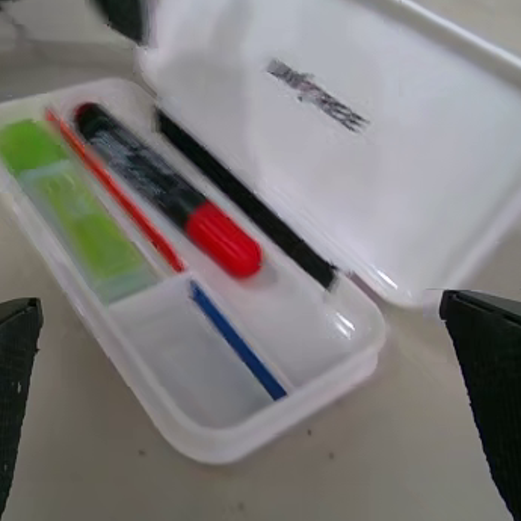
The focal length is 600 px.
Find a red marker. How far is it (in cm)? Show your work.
Location: (210, 228)
Edge pixels: (154, 205), (180, 176)
Span in pixels = √((180 - 154)² + (205 - 176)²) = 39 px
Actual span ≈ 1.7 cm
Depth = focal length · actual span / span in pixels = 600 · 1.7 / 39 = 26.2 cm
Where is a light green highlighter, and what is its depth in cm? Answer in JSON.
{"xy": [117, 269], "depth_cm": 22.5}
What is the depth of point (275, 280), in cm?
24.1
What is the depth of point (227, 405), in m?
0.20
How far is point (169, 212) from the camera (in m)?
0.25
